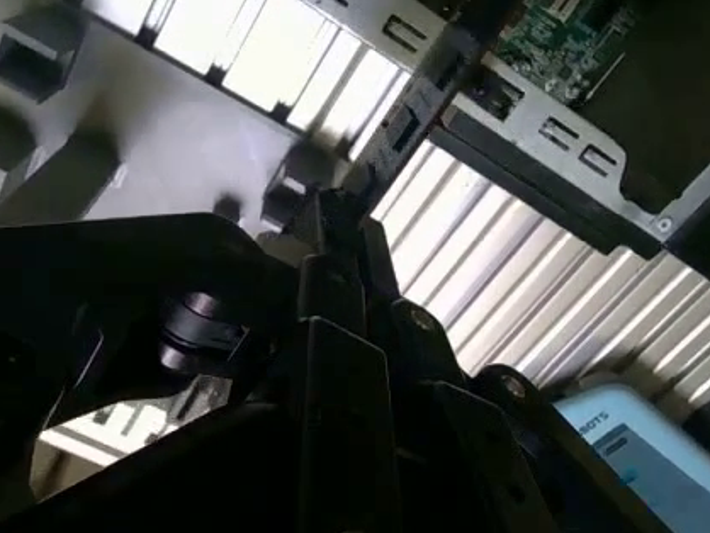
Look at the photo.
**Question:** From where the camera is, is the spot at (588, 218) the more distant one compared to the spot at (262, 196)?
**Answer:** No.

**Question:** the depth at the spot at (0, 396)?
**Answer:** Roughly 64mm.

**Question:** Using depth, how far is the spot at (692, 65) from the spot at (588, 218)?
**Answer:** Roughly 88mm.

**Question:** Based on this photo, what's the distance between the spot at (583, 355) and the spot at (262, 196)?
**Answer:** Roughly 233mm.

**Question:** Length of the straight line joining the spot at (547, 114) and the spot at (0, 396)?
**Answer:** Roughly 167mm.

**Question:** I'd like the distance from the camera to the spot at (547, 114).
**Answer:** Roughly 193mm.

